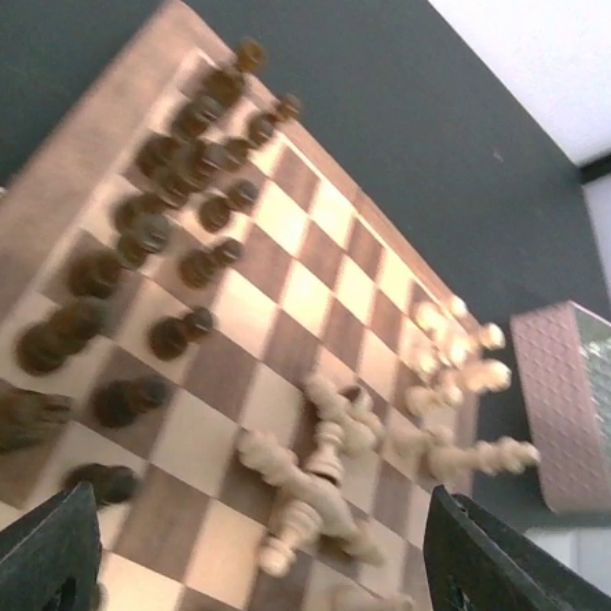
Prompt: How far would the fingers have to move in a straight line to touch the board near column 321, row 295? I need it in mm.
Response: 184 mm.

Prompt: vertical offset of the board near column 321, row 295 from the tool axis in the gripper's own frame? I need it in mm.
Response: 28 mm down.

